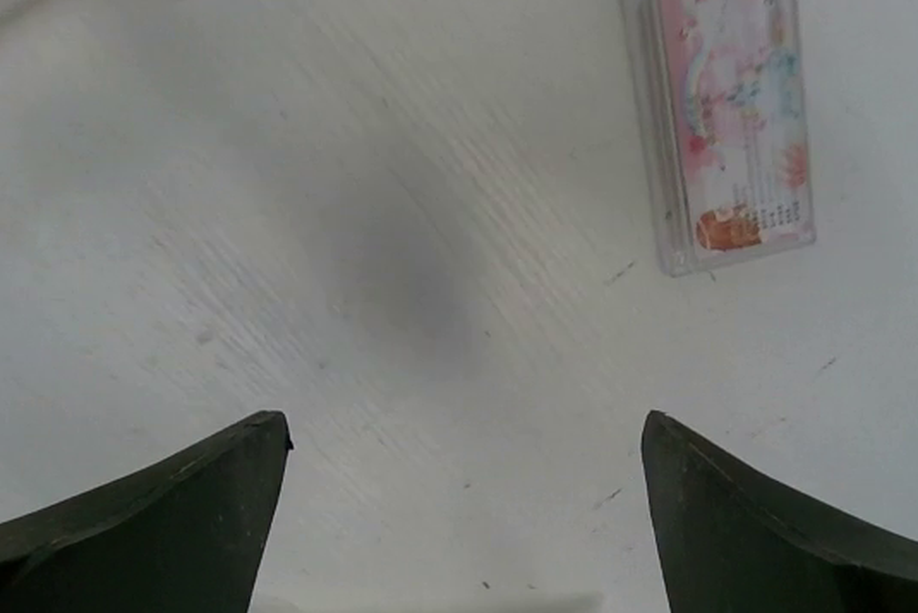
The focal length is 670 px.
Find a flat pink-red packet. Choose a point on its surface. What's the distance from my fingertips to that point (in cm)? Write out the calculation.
Where the fingertips would meet: at (462, 427), depth ≈ 14.9 cm
Flat pink-red packet: at (731, 102), depth ≈ 26.1 cm
Ahead = object depth - fingertip depth = 26.1 - 14.9 = 11.2 cm
Right of the fingertips ≈ 10.0 cm
Down from the fingertips ≈ -11.4 cm
Total distance = √(ahead² + right² + down²) = √(11.2² + 10.0² + (-11.4)²) = 18.9 cm
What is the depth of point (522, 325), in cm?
28.4
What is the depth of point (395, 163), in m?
0.261
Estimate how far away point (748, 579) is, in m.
0.090
